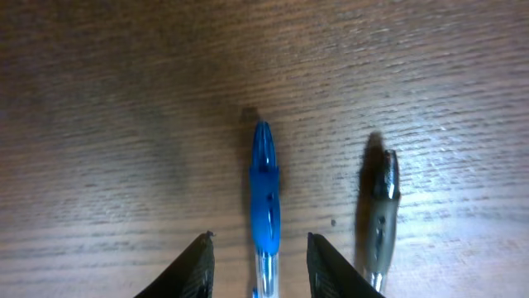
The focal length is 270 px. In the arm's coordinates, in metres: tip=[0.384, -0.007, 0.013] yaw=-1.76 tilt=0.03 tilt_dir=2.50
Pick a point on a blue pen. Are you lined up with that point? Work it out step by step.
Blue pen: at (264, 199)
Where the gripper would land: (262, 225)
Error right in the image ≈ 0.001 m
Error up in the image ≈ 0.012 m
Image right, in the arm's axes = (cos(yaw), sin(yaw)) = (cos(-1.76), sin(-1.76)) = (-0.188, -0.982)
Image up, in the arm's axes = (-sin(yaw), cos(yaw)) = (0.982, -0.188)
Move = error right × image right + error up × image up = 0.001 × (-0.188, -0.982) + 0.012 × (0.982, -0.188) = (0.012, -0.003) m
New position = tip + move = (0.384, -0.007) + (0.012, -0.003) = (0.396, -0.010) m
Length of the move = √(0.012² + (-0.003)²) = 0.012 m
Lined up (within 0.02 m)? 0.012 < 0.02, so yes
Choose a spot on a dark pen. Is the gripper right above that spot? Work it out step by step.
Dark pen: at (378, 216)
Where the gripper would land: (262, 225)
Error right in the image ≈ 0.046 m
Error up in the image ≈ 0.003 m
Image right, in the arm's axes = (cos(yaw), sin(yaw)) = (cos(-1.76), sin(-1.76)) = (-0.188, -0.982)
Image up, in the arm's axes = (-sin(yaw), cos(yaw)) = (0.982, -0.188)
Move = error right × image right + error up × image up = 0.046 × (-0.188, -0.982) + 0.003 × (0.982, -0.188) = (-0.006, -0.046) m
New position = tip + move = (0.384, -0.007) + (-0.006, -0.046) = (0.378, -0.053) m
Length of the move = √((-0.006)² + (-0.046)²) = 0.046 m
Lined up (within 0.02 m)? 0.046 ≥ 0.02, so no
